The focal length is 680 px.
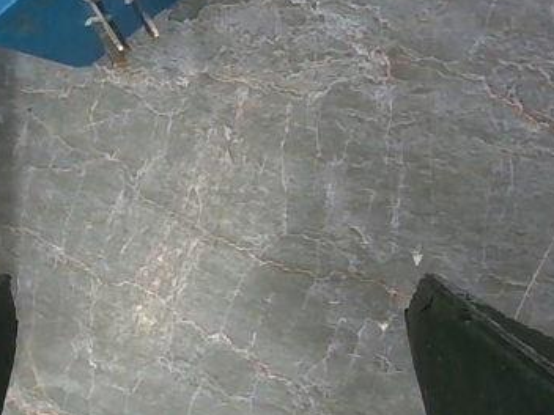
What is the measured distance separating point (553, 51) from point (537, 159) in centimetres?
3.1

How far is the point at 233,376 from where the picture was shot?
23.0 centimetres

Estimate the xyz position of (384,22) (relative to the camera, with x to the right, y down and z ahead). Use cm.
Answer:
(3.3, -5.7, 21.3)

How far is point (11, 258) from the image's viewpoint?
25.1 centimetres

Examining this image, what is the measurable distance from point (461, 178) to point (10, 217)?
6.39 inches

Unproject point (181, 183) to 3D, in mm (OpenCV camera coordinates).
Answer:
(-33, -8, 232)

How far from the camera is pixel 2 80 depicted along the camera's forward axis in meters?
0.25

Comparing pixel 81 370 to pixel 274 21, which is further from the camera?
pixel 81 370

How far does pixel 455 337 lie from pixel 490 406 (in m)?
0.02

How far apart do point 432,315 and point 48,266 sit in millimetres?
160

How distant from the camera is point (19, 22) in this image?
0.620 ft

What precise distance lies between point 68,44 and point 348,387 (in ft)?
0.47

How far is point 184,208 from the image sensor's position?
0.762 feet

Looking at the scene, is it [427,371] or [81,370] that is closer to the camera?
[427,371]

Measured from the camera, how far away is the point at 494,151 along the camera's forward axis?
0.21 meters

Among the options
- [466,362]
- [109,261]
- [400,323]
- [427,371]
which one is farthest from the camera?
[109,261]

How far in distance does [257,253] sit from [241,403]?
0.168 ft

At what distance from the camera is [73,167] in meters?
0.24

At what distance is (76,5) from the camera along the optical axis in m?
0.20

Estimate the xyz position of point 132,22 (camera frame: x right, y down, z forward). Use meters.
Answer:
(-0.049, -0.063, 0.227)

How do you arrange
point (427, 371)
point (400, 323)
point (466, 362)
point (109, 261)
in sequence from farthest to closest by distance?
1. point (109, 261)
2. point (400, 323)
3. point (427, 371)
4. point (466, 362)

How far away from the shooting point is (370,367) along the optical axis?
0.714 feet

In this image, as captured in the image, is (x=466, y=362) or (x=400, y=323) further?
(x=400, y=323)
